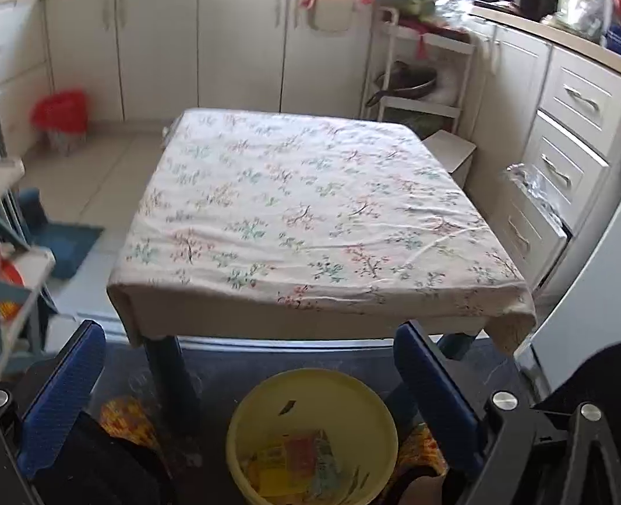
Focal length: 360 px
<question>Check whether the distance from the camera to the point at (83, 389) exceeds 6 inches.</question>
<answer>no</answer>
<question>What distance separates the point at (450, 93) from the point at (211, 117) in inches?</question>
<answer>42.6 inches</answer>
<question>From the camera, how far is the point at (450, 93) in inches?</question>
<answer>51.4 inches</answer>
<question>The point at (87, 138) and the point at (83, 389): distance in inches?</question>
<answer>69.2 inches</answer>
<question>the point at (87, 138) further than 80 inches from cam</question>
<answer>no</answer>
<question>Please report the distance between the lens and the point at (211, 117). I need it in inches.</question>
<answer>26.3 inches</answer>
